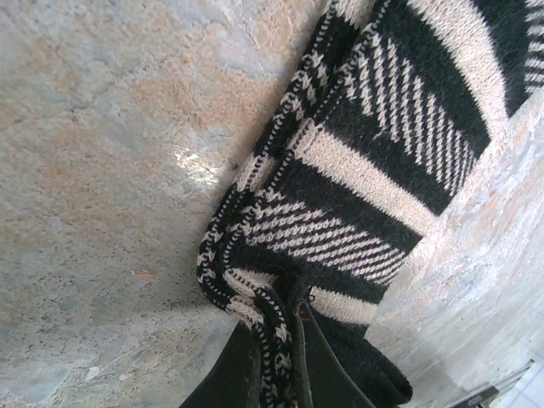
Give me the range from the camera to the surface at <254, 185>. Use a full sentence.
Measured from the camera, the surface at <254, 185> is 8.1 cm away.
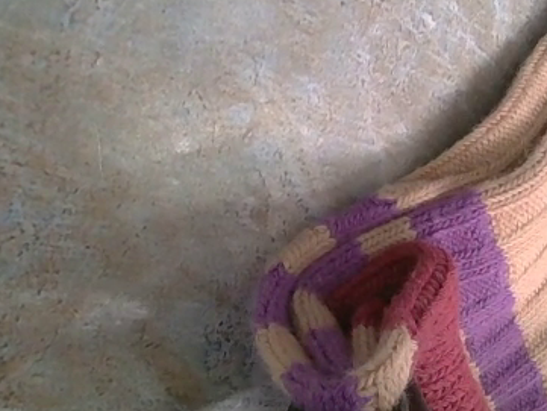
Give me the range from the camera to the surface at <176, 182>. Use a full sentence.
Measured from the camera, the surface at <176, 182> is 8.2 cm away.
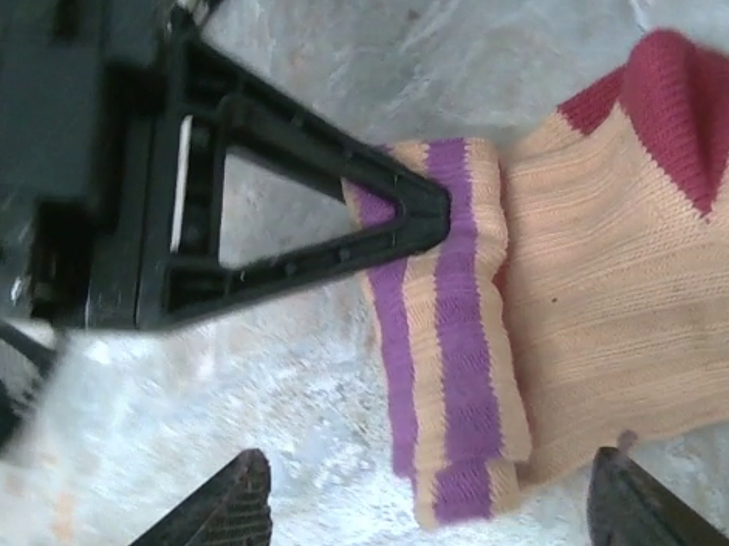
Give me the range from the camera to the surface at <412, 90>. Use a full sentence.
Measured from the camera, the surface at <412, 90> is 20.6 cm away.
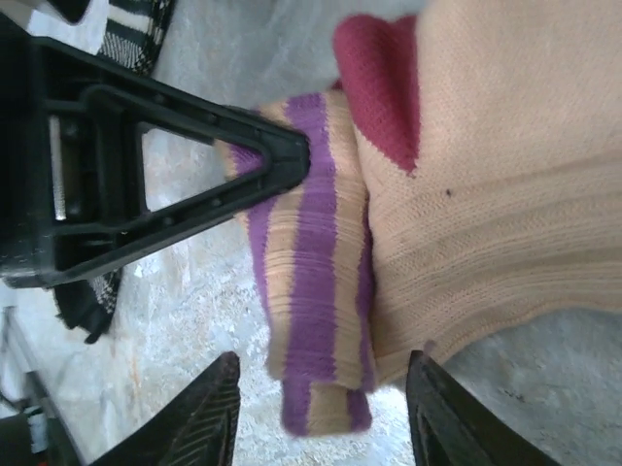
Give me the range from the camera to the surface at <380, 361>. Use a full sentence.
Measured from the camera, the surface at <380, 361> is 11.1 cm away.
